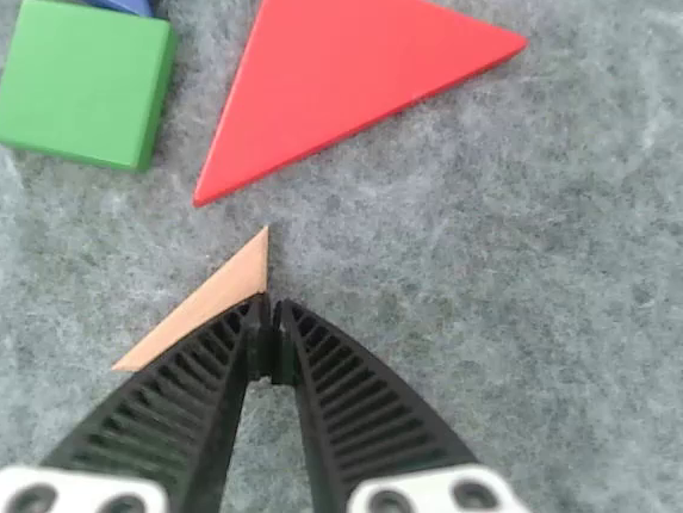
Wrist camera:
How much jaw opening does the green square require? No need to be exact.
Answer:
around 36 mm
